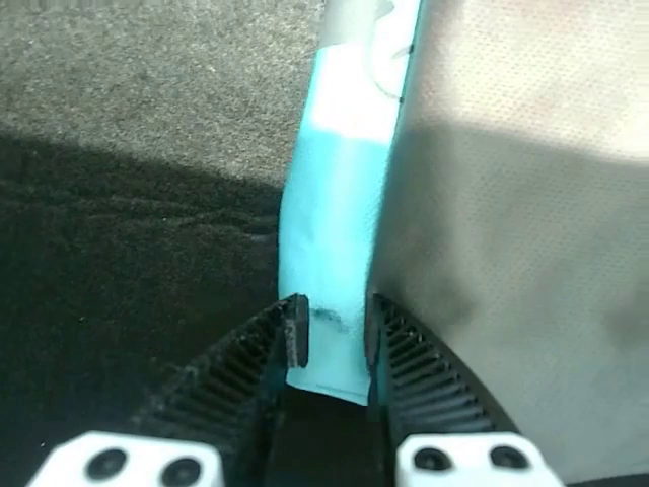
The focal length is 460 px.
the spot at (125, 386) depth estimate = 21.9 centimeters.
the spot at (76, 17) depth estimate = 18.2 centimeters.
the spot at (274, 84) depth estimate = 19.2 centimeters.
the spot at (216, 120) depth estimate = 19.4 centimeters.
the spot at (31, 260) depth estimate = 20.3 centimeters.
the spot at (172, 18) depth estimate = 18.4 centimeters.
